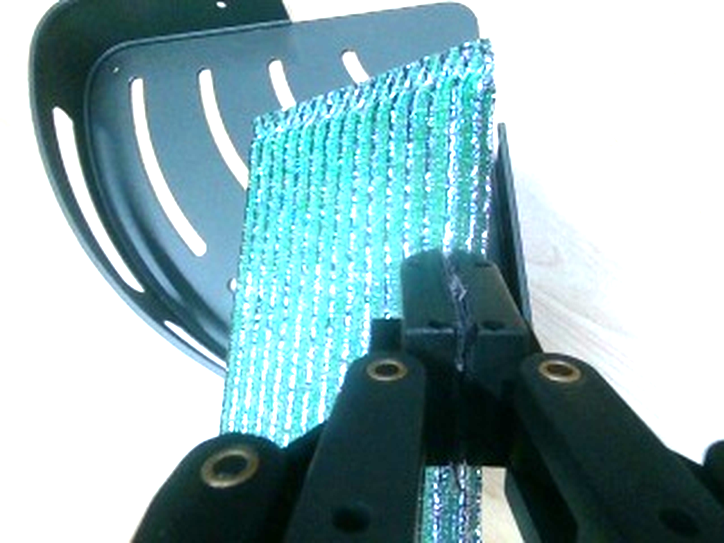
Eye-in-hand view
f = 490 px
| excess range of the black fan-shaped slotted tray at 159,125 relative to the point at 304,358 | 13.6 centimetres. |
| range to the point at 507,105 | 24.2 centimetres. |
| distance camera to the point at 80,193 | 27.4 centimetres. |
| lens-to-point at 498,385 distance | 7.6 centimetres. |
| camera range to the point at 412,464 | 5.5 centimetres. |
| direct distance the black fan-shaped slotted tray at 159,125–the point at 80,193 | 5.6 centimetres. |
